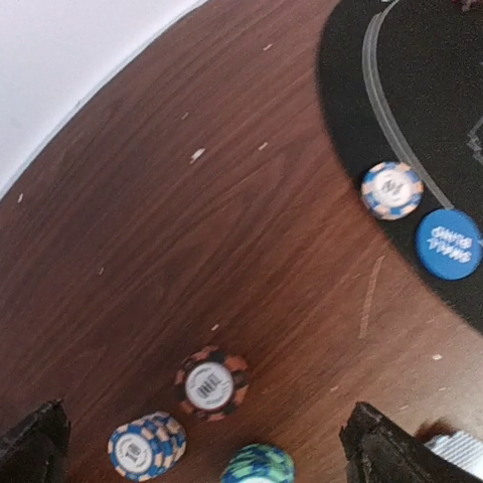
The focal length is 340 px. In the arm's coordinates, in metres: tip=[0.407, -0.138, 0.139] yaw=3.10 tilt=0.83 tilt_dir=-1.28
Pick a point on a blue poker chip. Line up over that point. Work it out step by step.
Blue poker chip: pixel (449, 236)
Spot straight below the gripper: (271, 394)
Gap right in the image ≈ 0.130 m
Gap up in the image ≈ 0.090 m
Image right, in the arm's axes = (cos(yaw), sin(yaw)) = (cos(3.10), sin(3.10)) = (-0.999, 0.042)
Image up, in the arm's axes = (-sin(yaw), cos(yaw)) = (-0.042, -0.999)
Move = gap right * image right + gap up * image up = 0.130 * (-0.999, 0.042) + 0.090 * (-0.042, -0.999) = (-0.134, -0.084) m
Target = tip + move = (0.407, -0.138) + (-0.134, -0.084) = (0.273, -0.222) m
Distance to move = sqrt((-0.134)^2 + (-0.084)^2) = 0.158 m
Already lined up (within 0.02 m)? 0.158 >= 0.02, so no
